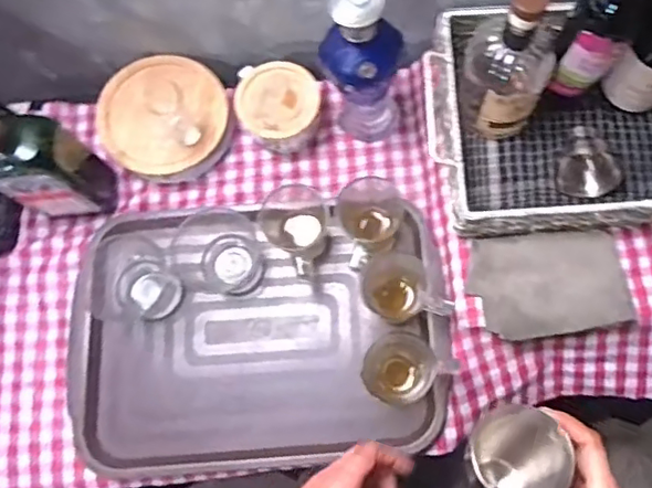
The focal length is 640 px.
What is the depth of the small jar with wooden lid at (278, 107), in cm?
79.6
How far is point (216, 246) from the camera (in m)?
0.708
